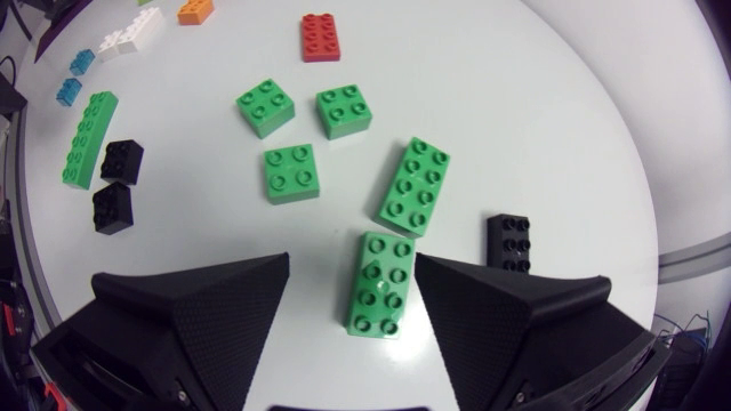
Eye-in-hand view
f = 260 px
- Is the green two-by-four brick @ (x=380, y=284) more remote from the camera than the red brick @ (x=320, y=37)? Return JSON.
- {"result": false}
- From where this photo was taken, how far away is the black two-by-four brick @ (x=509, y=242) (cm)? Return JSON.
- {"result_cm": 16}
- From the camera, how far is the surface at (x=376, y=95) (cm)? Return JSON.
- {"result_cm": 20}
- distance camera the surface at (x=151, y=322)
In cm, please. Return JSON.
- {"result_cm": 4}
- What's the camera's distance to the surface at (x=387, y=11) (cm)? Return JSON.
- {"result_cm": 24}
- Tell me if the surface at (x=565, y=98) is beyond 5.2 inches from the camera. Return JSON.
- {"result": true}
